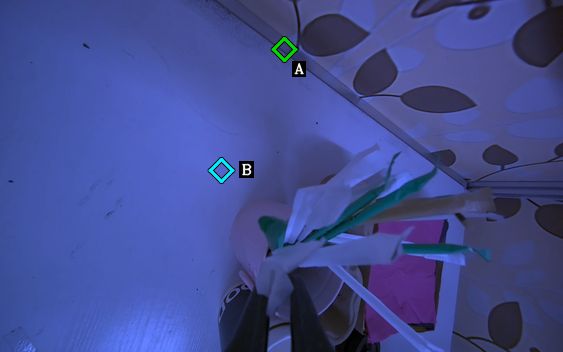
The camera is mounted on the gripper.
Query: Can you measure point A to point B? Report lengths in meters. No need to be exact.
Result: 0.21 metres
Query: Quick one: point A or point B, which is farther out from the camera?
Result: point A
